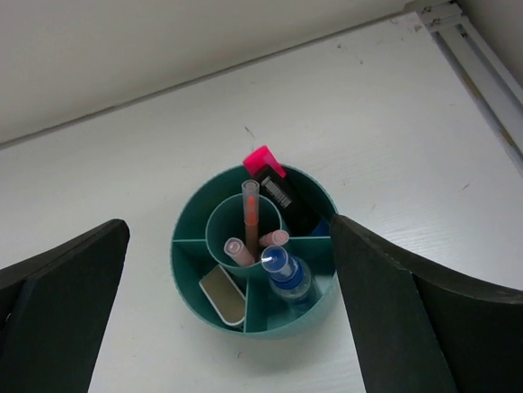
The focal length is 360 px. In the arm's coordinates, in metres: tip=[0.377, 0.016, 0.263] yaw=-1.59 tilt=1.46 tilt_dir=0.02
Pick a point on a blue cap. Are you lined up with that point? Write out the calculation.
Blue cap: pixel (284, 267)
Spot straight below the gripper: (290, 303)
Gap right in the picture: about 0.007 m
Gap up in the picture: about 0.009 m
Picture right, in the arm's axes = (cos(yaw), sin(yaw)) = (cos(-1.59), sin(-1.59)) = (-0.019, -1.000)
Picture up, in the arm's axes = (-sin(yaw), cos(yaw)) = (1.000, -0.019)
Move = gap right * picture right + gap up * picture up = 0.007 * (-0.019, -1.000) + 0.009 * (1.000, -0.019) = (0.009, -0.007) m
Target = tip + move = (0.377, 0.016) + (0.009, -0.007) = (0.386, 0.009) m
Distance to move = sqrt(0.009^2 + (-0.007)^2) = 0.011 m
Lined up (within 0.02 m)? 0.011 < 0.02, so yes
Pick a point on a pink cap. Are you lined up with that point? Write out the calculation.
Pink cap: pixel (261, 158)
Spot straight below the gripper: (290, 303)
Gap right in the picture: about -0.011 m
Gap up in the picture: about 0.116 m
Picture right, in the arm's axes = (cos(yaw), sin(yaw)) = (cos(-1.59), sin(-1.59)) = (-0.019, -1.000)
Picture up, in the arm's axes = (-sin(yaw), cos(yaw)) = (1.000, -0.019)
Move = gap right * picture right + gap up * picture up = -0.011 * (-0.019, -1.000) + 0.116 * (1.000, -0.019) = (0.116, 0.009) m
Target = tip + move = (0.377, 0.016) + (0.116, 0.009) = (0.493, 0.025) m
Distance to move = sqrt(0.116^2 + 0.009^2) = 0.116 m
Lined up (within 0.02 m)? 0.116 >= 0.02, so no
